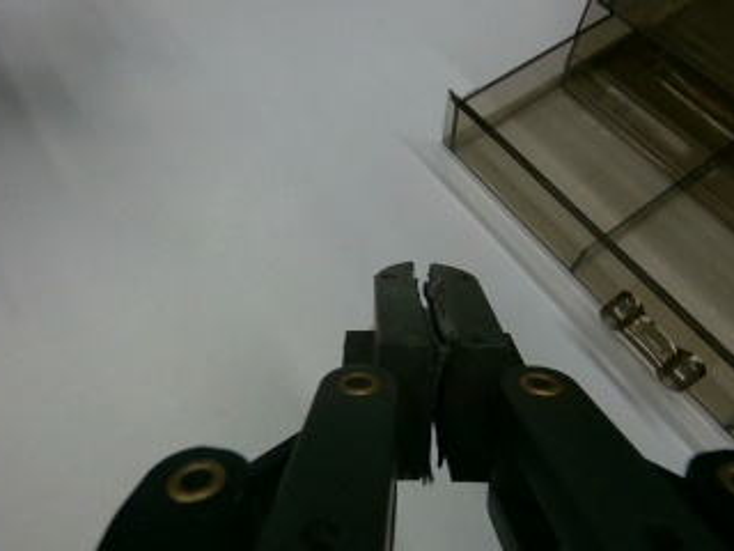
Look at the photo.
Question: How far away from the viewer does point [528, 40] sit? Answer in centimeters. Roughly is fine.
Answer: Approximately 25 centimetres.

Question: What's the camera depth reading for point [680, 187]? Answer in centimeters. Roughly is fine.
Answer: Approximately 20 centimetres.

Question: Who is nearer to the camera, point [104, 47] or point [542, 272]?
Answer: Point [542, 272].

